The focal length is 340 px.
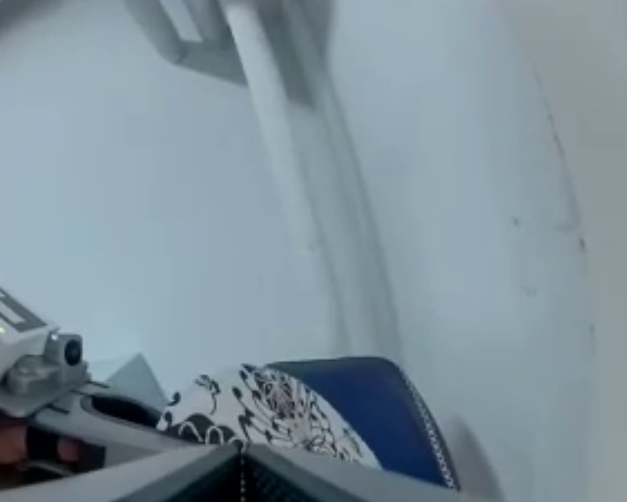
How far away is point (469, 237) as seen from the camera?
1.575 feet

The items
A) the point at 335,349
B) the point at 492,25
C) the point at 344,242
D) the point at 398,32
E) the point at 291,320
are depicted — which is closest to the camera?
the point at 492,25

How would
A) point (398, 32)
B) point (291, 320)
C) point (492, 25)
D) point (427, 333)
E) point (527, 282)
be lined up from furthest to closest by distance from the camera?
point (291, 320)
point (427, 333)
point (398, 32)
point (527, 282)
point (492, 25)

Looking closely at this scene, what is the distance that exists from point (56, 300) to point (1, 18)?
1.733 m

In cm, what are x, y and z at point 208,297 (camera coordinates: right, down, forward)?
(-43.1, 19.3, 134.0)

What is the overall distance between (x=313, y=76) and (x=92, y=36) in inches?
44.84

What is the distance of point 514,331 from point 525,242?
12.6 centimetres

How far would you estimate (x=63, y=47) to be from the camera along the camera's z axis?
128.4 centimetres

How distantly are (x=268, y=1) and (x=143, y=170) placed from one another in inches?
33.79

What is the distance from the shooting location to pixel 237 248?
1.348 m

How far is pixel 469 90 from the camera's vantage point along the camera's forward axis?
36.6cm

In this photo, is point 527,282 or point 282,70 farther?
point 282,70

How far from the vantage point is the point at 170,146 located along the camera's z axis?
52.19 inches

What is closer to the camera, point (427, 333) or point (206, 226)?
point (427, 333)

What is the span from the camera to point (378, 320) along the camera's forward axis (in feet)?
3.930

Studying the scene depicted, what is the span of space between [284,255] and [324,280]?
54.9 centimetres

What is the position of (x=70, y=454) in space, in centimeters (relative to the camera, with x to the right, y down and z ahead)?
(-12.0, 10.3, 12.3)

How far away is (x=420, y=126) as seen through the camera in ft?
1.769

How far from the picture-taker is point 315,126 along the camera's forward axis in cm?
128.8

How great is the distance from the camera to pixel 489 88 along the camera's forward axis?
1.069ft

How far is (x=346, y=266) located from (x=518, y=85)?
95.1 cm

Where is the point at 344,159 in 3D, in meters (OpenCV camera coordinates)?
(0.105, -0.297, 1.109)

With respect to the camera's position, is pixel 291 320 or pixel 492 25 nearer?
pixel 492 25
